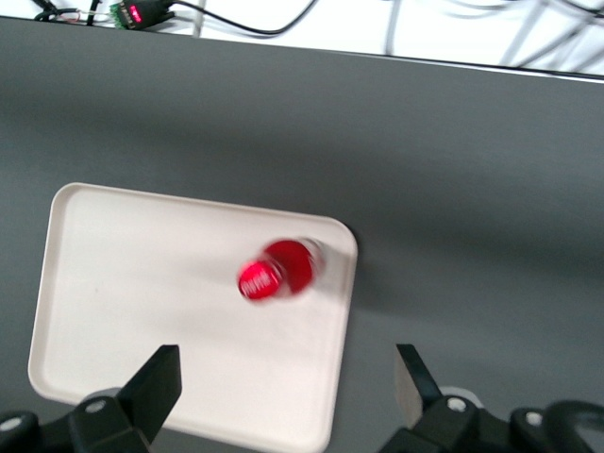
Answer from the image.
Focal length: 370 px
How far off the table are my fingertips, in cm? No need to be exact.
26 cm

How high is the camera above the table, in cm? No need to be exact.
41 cm

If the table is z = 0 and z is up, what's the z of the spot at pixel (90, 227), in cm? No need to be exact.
0 cm

